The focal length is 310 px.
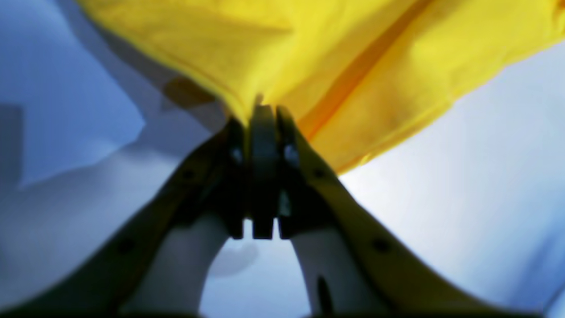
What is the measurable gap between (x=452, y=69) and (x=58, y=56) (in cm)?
19.4

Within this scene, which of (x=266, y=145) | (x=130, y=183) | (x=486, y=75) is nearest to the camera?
(x=266, y=145)

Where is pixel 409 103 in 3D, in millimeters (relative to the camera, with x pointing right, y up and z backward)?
(66, 29, -166)

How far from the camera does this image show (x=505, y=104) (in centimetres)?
20.7

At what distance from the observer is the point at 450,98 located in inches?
7.22

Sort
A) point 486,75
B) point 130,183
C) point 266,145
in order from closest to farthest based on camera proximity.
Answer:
point 266,145, point 130,183, point 486,75

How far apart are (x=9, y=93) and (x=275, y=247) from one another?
5.37 inches

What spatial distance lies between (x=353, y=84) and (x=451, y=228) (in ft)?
0.415

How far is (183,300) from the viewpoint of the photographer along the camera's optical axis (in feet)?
0.248

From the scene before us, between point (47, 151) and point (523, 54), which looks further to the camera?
point (523, 54)

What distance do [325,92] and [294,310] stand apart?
0.122 meters

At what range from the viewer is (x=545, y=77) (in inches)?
8.39

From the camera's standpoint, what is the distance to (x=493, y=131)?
209 mm

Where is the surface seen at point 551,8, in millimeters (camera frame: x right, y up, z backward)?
(156, 88, -187)

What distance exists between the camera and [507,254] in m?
0.241

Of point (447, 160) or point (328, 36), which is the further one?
point (447, 160)

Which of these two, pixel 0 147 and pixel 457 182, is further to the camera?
pixel 457 182

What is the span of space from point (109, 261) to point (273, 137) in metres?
0.058

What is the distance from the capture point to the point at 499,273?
243 millimetres

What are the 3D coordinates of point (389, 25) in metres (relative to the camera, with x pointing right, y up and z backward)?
(0.055, 0.069, -0.161)

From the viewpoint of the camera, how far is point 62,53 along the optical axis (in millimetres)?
112

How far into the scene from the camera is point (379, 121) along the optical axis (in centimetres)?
16.5
